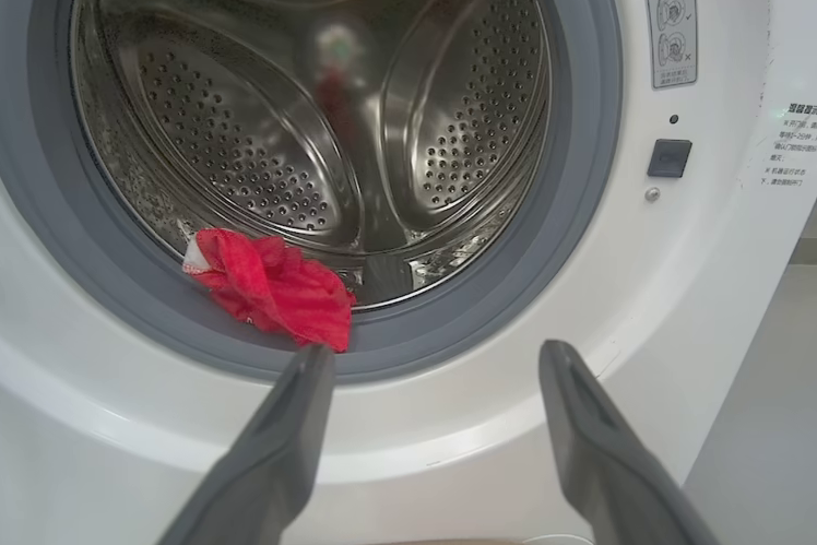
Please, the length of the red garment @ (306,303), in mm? Roughly 110 millimeters.
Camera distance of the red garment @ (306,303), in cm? Roughly 37.4 centimeters.
